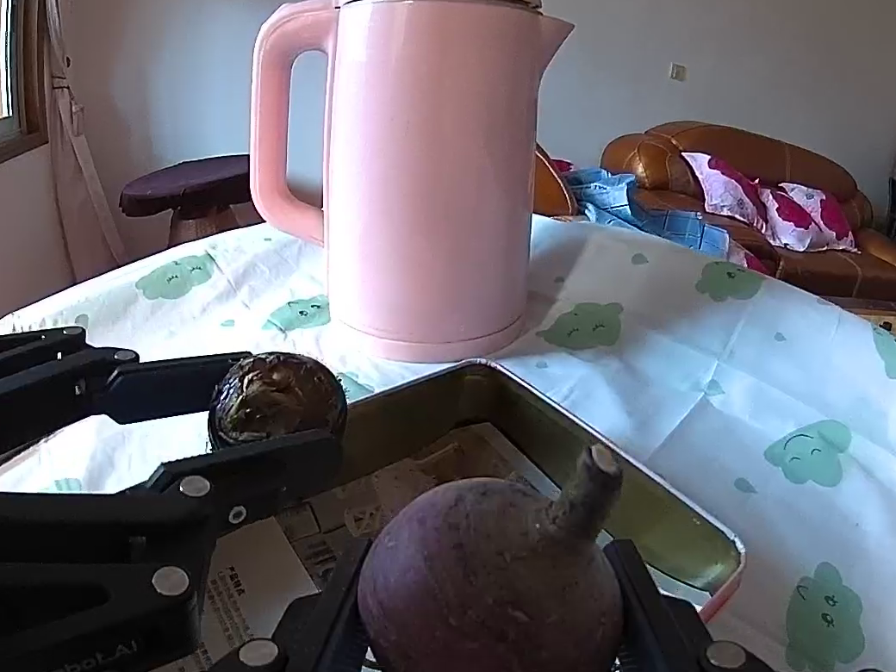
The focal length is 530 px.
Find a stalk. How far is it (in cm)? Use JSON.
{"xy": [585, 496], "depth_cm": 8.2}
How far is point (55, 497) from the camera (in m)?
0.079
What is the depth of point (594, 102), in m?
2.260
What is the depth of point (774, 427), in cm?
29.3
